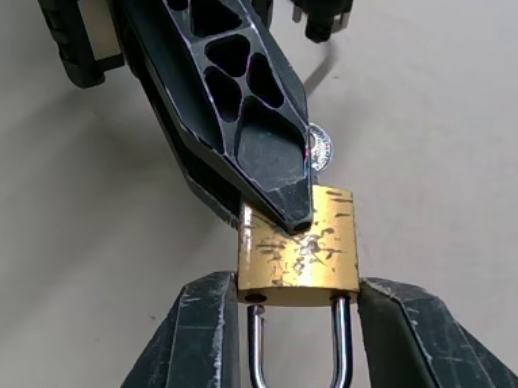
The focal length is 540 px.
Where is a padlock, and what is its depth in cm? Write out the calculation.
Location: (307, 269)
Edge pixels: (250, 304), (349, 304)
Size in pixels = 349 - 250 = 99 px
Real size ≈ 1.9 cm
Distance = focal length × real size / size in pixels = 540 × 1.9 / 99 = 10.4 cm
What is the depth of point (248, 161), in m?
0.106
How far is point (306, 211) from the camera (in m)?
0.102
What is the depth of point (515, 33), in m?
0.330
